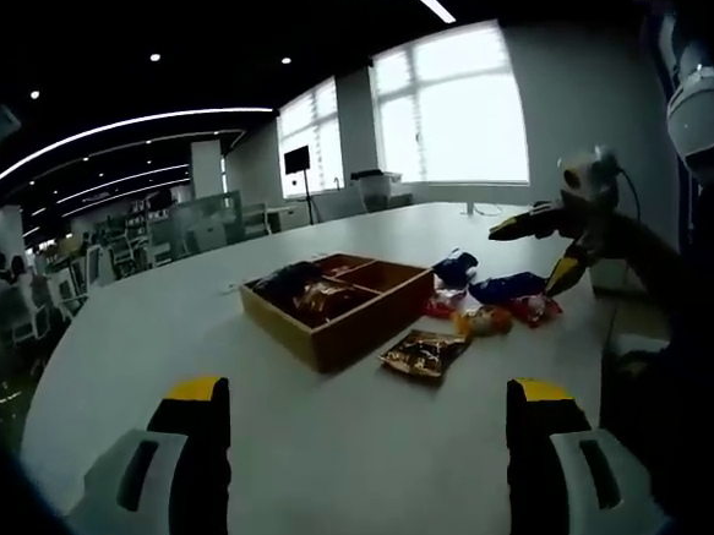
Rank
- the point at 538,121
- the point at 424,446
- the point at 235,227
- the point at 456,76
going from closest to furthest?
1. the point at 424,446
2. the point at 235,227
3. the point at 538,121
4. the point at 456,76

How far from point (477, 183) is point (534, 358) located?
7.902 ft

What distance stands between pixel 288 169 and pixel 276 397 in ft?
12.802

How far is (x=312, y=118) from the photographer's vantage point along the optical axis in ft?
11.416

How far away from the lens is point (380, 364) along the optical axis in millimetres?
236

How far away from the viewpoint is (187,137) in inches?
158.52

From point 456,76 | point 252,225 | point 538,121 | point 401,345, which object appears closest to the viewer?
point 401,345

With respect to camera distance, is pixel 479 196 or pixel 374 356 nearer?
pixel 374 356

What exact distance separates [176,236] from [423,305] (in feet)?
4.288

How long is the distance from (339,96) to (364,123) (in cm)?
65.2

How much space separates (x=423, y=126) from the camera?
7.892ft

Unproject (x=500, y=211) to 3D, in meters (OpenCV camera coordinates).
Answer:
(0.806, -0.316, 1.263)

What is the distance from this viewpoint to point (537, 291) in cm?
27.9

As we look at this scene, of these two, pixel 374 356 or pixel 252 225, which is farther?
pixel 252 225

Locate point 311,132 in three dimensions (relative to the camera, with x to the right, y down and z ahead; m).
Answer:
(-0.722, -2.102, 3.588)

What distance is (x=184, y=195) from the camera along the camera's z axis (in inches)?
195.49

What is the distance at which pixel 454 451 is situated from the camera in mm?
129

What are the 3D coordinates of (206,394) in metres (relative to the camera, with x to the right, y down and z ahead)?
(-0.058, 0.049, 0.077)

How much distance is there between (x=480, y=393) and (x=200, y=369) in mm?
285

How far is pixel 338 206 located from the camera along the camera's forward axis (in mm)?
1822

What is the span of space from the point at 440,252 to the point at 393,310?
33.8 centimetres

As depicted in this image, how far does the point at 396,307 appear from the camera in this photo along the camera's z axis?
0.962 ft

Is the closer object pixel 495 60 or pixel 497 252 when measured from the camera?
pixel 497 252
